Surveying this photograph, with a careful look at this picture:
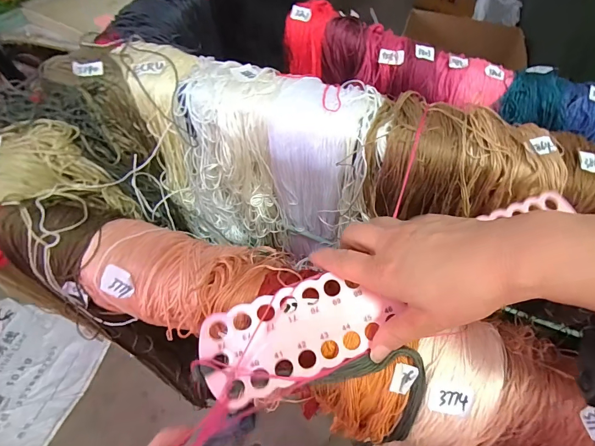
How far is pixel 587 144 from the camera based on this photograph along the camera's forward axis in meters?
0.26

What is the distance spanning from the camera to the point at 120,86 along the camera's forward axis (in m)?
0.33

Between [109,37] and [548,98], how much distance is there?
1.601 ft

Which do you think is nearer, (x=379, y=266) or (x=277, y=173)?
(x=379, y=266)

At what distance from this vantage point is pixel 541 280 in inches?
6.02

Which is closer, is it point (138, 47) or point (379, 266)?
point (379, 266)

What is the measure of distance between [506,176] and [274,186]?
0.23m

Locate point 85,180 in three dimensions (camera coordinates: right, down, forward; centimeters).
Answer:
(-17.2, -3.4, 30.4)

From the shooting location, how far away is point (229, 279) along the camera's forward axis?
252 millimetres

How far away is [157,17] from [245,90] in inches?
6.41

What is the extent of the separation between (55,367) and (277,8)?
1.35 metres

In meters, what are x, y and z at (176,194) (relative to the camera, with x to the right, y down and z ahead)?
(-0.130, -0.031, 0.392)

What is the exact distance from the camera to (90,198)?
0.31 meters

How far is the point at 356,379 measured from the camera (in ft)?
0.74

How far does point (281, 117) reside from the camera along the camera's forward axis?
304 mm

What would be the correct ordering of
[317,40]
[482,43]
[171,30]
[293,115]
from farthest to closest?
[482,43] → [317,40] → [171,30] → [293,115]

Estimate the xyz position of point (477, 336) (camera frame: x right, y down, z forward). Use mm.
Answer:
(128, 81, 234)

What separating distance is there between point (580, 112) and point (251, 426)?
45.49 inches

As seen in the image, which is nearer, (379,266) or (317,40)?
(379,266)

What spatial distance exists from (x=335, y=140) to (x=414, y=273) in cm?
15.4

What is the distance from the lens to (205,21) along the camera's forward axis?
44.2cm

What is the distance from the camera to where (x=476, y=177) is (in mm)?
276

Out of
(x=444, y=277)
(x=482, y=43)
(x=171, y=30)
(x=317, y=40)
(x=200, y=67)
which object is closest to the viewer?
(x=444, y=277)
